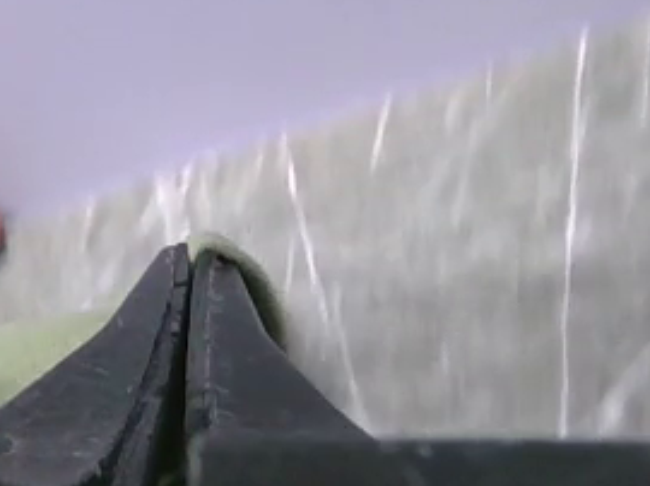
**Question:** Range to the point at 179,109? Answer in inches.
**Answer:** It's 29 inches away.

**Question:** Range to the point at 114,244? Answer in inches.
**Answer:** It's 31 inches away.

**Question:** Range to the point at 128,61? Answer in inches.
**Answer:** It's 27 inches away.

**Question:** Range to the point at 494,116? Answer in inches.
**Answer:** It's 27 inches away.

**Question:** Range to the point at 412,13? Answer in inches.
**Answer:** It's 26 inches away.

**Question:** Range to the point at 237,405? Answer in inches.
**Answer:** It's 3 inches away.

